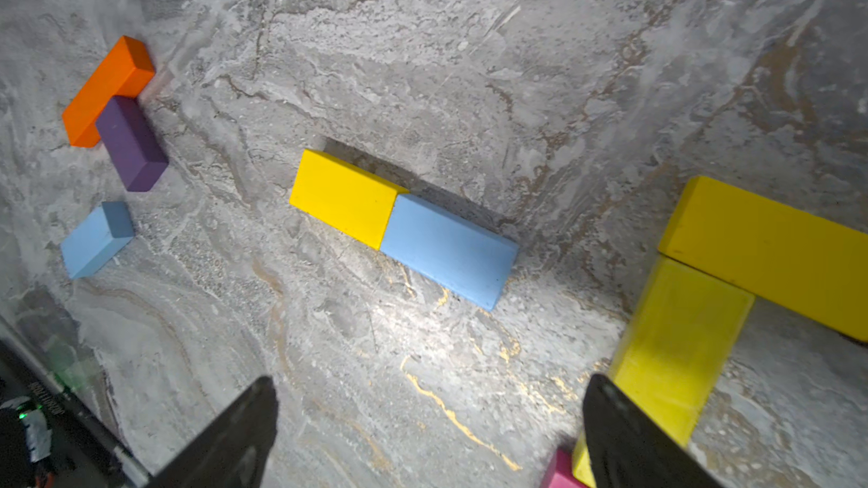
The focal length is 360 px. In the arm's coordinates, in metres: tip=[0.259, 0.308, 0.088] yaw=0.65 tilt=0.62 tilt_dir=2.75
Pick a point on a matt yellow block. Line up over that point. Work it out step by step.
Matt yellow block: pixel (825, 270)
Where the gripper would land: (493, 319)
Gap right in the picture ≈ 0.112 m
Gap up in the picture ≈ 0.030 m
Picture right, in the arm's axes = (cos(yaw), sin(yaw)) = (cos(0.65), sin(0.65)) = (0.796, 0.605)
Picture up, in the arm's axes = (-sin(yaw), cos(yaw)) = (-0.605, 0.796)
Move = gap right × picture right + gap up × picture up = 0.112 × (0.796, 0.605) + 0.030 × (-0.605, 0.796) = (0.071, 0.092) m
New position = tip + move = (0.259, 0.308) + (0.071, 0.092) = (0.330, 0.400) m
Distance to move = √(0.071² + 0.092²) = 0.116 m
Already lined up (within 0.02 m)? 0.116 ≥ 0.02, so no
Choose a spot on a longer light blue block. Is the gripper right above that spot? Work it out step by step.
Longer light blue block: pixel (433, 241)
Where the gripper would land: (493, 319)
Gap right in the picture ≈ -0.025 m
Gap up in the picture ≈ 0.035 m
Picture right, in the arm's axes = (cos(yaw), sin(yaw)) = (cos(0.65), sin(0.65)) = (0.796, 0.605)
Picture up, in the arm's axes = (-sin(yaw), cos(yaw)) = (-0.605, 0.796)
Move = gap right × picture right + gap up × picture up = -0.025 × (0.796, 0.605) + 0.035 × (-0.605, 0.796) = (-0.041, 0.013) m
New position = tip + move = (0.259, 0.308) + (-0.041, 0.013) = (0.218, 0.321) m
Distance to move = √((-0.041)² + 0.013²) = 0.043 m
Lined up (within 0.02 m)? 0.043 ≥ 0.02, so no
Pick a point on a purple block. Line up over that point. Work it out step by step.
Purple block: pixel (137, 156)
Where the gripper would land: (493, 319)
Gap right in the picture ≈ -0.240 m
Gap up in the picture ≈ 0.083 m
Picture right, in the arm's axes = (cos(yaw), sin(yaw)) = (cos(0.65), sin(0.65)) = (0.796, 0.605)
Picture up, in the arm's axes = (-sin(yaw), cos(yaw)) = (-0.605, 0.796)
Move = gap right × picture right + gap up × picture up = -0.240 × (0.796, 0.605) + 0.083 × (-0.605, 0.796) = (-0.241, -0.079) m
New position = tip + move = (0.259, 0.308) + (-0.241, -0.079) = (0.018, 0.229) m
Distance to move = √((-0.241)² + (-0.079)²) = 0.254 m
Already lined up (within 0.02 m)? 0.254 ≥ 0.02, so no
